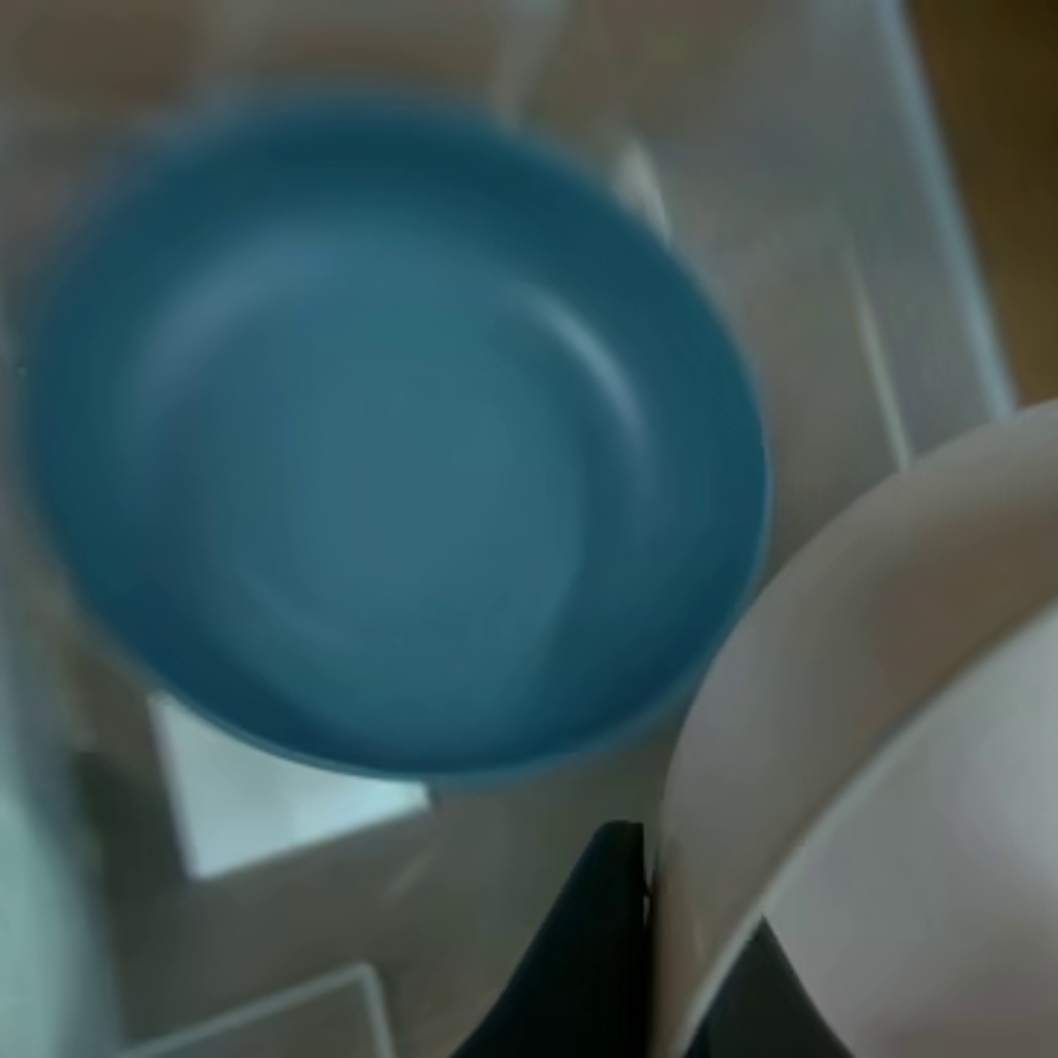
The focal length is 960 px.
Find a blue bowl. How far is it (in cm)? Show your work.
Pixel: (401, 454)
Endpoints: (211, 718), (575, 172)
Span in pixels = sqrt((575 - 211)^2 + (718 - 172)^2) = 656 px
Actual span: about 20.0 cm
Distance from the camera = focal length * actual span / span in pixels = 960 * 20.0 / 656 = 29.3 cm
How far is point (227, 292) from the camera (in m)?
0.29
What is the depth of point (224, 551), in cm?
28.1
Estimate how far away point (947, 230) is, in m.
0.29
